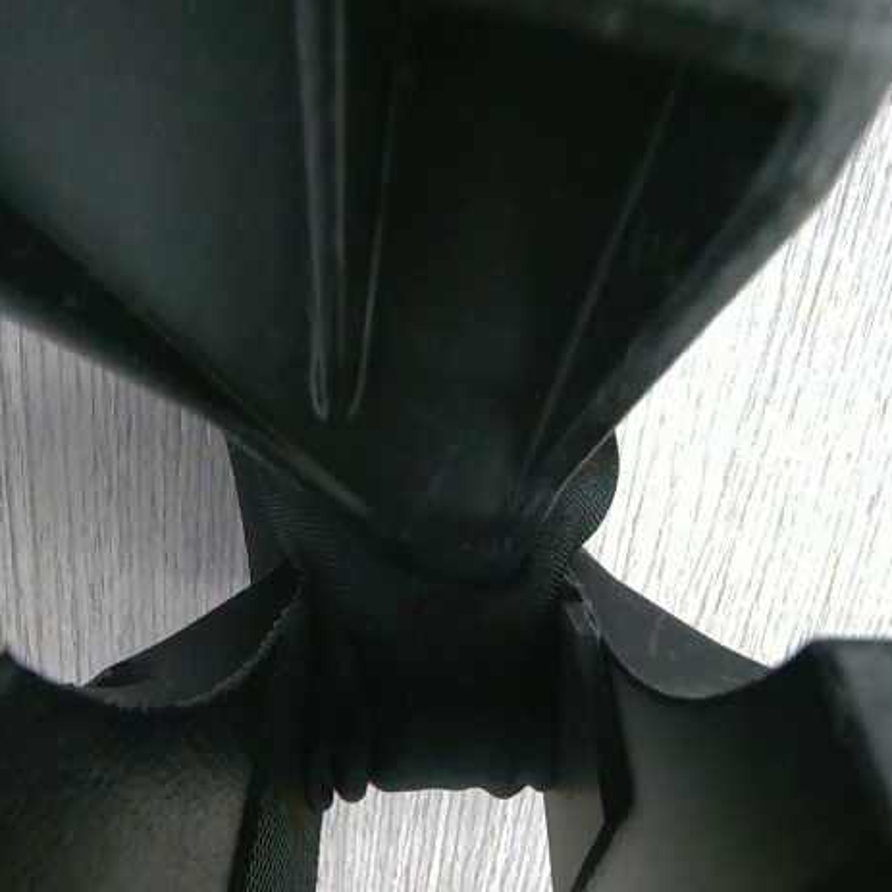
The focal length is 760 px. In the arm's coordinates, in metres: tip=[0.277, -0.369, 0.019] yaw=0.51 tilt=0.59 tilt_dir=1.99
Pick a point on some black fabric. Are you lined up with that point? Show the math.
Black fabric: at (434, 671)
Where the gripper would land: (443, 526)
Gap right in the image ≈ -0.003 m
Gap up in the image ≈ -0.004 m
Image right, in the arm's axes = (cos(yaw), sin(yaw)) = (cos(0.51), sin(0.51)) = (0.873, 0.488)
Image up, in the arm's axes = (-sin(yaw), cos(yaw)) = (-0.488, 0.873)
Move = gap right · image right + gap up · image up = -0.003 · (0.873, 0.488) + (-0.004) · (-0.488, 0.873) = (-0.001, -0.005) m
New position = tip + move = (0.277, -0.369) + (-0.001, -0.005) = (0.276, -0.374) m
Length of the move = √((-0.001)² + (-0.005)²) = 0.005 m
Lined up (within 0.02 m)? 0.005 < 0.02, so yes
